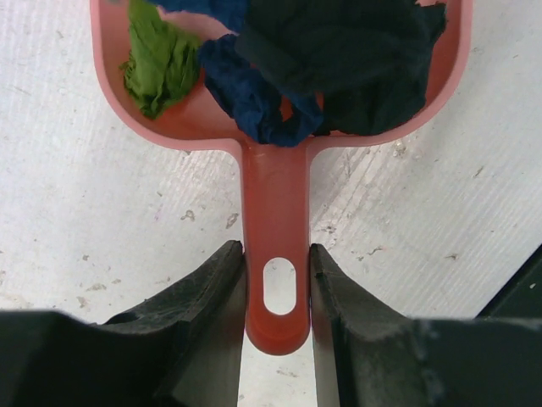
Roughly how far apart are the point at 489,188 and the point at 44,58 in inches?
9.10

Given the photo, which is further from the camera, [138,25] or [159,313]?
[138,25]

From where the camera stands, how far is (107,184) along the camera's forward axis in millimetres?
202

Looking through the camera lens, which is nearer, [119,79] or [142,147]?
[119,79]

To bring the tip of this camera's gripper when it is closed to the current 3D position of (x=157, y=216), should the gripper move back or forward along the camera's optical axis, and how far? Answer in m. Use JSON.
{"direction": "forward", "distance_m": 0.057}

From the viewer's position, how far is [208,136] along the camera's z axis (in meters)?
0.142

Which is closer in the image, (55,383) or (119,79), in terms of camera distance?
(55,383)

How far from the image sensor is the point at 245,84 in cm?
13.8

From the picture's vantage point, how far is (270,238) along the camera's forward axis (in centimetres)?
14.0

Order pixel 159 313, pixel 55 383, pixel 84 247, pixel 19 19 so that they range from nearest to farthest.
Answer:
1. pixel 55 383
2. pixel 159 313
3. pixel 19 19
4. pixel 84 247

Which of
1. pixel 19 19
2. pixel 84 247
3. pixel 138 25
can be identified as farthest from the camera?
pixel 84 247

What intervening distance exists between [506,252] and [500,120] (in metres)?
0.074

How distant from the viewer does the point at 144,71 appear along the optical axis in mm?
141

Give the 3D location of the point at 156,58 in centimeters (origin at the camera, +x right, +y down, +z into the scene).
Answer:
(-4.3, -5.5, 14.1)

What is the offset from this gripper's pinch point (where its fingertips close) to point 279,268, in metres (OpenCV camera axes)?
(0.002, 0.018, 0.062)

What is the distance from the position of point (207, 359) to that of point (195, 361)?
0.011m

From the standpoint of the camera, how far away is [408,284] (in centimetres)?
20.9

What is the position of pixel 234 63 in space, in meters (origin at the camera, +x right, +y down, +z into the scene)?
(-0.014, -0.053, 0.140)

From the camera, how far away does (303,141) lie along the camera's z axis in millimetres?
131

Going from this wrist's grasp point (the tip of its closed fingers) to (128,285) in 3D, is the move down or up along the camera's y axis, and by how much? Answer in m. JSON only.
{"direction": "down", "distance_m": 0.031}

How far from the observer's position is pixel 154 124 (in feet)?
0.479

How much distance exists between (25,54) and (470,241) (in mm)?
246

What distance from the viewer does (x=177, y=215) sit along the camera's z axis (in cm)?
20.5

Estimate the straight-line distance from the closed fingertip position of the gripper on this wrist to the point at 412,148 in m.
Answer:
0.089

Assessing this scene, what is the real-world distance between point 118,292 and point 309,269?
148 mm

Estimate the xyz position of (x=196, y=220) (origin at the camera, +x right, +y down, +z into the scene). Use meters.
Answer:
(-0.041, 0.010, 0.205)
